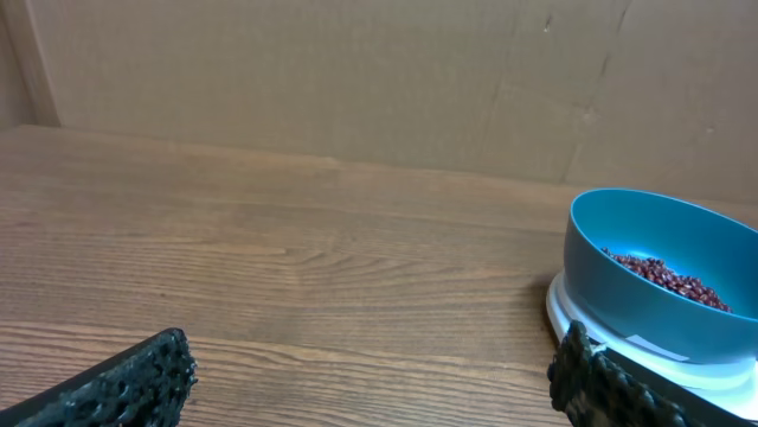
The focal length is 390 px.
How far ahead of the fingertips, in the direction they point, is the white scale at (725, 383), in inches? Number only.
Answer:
4.6
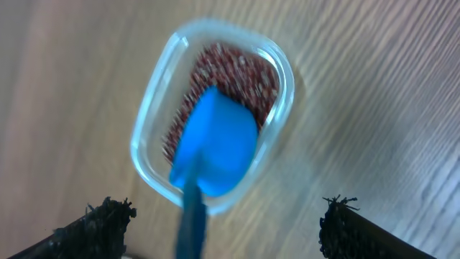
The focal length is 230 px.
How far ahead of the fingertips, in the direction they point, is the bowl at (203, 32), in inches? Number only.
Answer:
5.3
